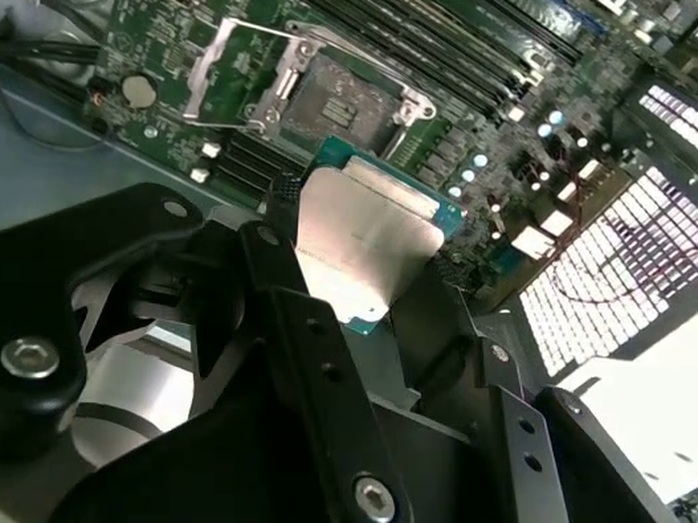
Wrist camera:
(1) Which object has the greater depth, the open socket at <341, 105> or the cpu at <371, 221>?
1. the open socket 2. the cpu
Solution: 1.
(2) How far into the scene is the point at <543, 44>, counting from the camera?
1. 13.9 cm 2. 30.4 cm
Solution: 2.
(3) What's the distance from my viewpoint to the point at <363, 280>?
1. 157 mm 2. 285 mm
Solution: 1.
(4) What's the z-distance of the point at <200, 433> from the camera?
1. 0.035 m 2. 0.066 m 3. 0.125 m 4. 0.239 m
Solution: 2.
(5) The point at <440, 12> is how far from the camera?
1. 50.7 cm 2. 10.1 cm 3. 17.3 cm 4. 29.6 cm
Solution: 4.
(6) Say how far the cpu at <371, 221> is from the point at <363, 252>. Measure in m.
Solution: 0.010 m
